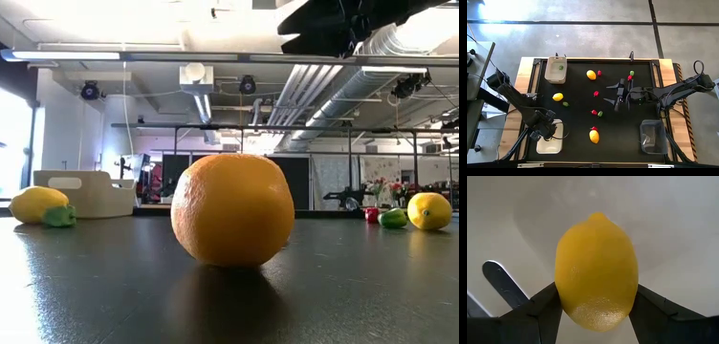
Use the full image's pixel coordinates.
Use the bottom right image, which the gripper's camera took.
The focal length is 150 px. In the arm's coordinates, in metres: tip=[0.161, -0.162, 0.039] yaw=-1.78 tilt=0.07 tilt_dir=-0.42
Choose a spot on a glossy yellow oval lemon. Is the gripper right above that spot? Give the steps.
Glossy yellow oval lemon: at (596, 271)
Where the gripper would land: (595, 287)
Error right in the picture ~ -0.002 m
Error up in the picture ~ 0.021 m
Picture right, in the arm's axes = (cos(yaw), sin(yaw)) = (cos(-1.78), sin(-1.78)) = (-0.208, -0.978)
Picture up, in the arm's axes = (-sin(yaw), cos(yaw)) = (0.978, -0.208)
Move = error right * picture right + error up * picture up = -0.002 * (-0.208, -0.978) + 0.021 * (0.978, -0.208) = (0.021, -0.002) m
New position = tip + move = (0.161, -0.162) + (0.021, -0.002) = (0.182, -0.164) m
Distance to move = sqrt(0.021**2 + (-0.002)**2) = 0.021 m
Lined up (within 0.02 m)? 0.021 >= 0.02, so no
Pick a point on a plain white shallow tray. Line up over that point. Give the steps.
Plain white shallow tray: at (673, 227)
Where the gripper would land: (595, 287)
Error right in the picture ~ 0.079 m
Error up in the picture ~ 0.039 m
Picture right, in the arm's axes = (cos(yaw), sin(yaw)) = (cos(-1.78), sin(-1.78)) = (-0.208, -0.978)
Picture up, in the arm's axes = (-sin(yaw), cos(yaw)) = (0.978, -0.208)
Move = error right * picture right + error up * picture up = 0.079 * (-0.208, -0.978) + 0.039 * (0.978, -0.208) = (0.022, -0.085) m
New position = tip + move = (0.161, -0.162) + (0.022, -0.085) = (0.183, -0.247) m
Distance to move = sqrt(0.022**2 + (-0.085)**2) = 0.088 m
Lined up before moving (within 0.02 m)? 0.088 >= 0.02, so no
